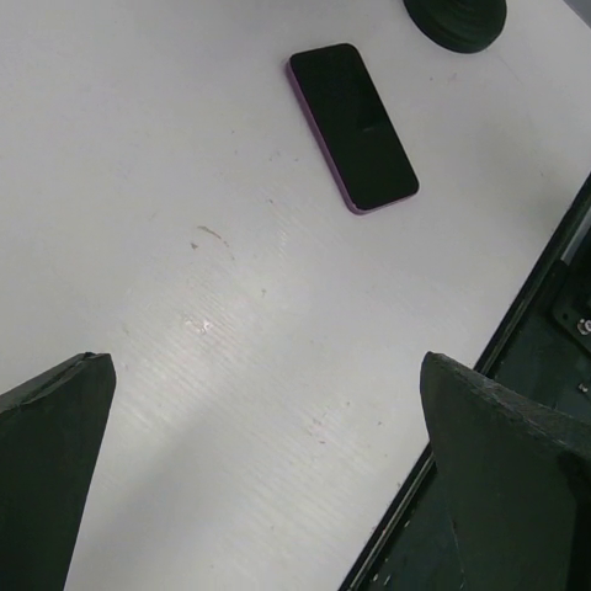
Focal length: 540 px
Relative to the camera, what is the 3D location of the phone? Give three values in mm along the axes x right, y down, z forward.
(69, -149, 447)
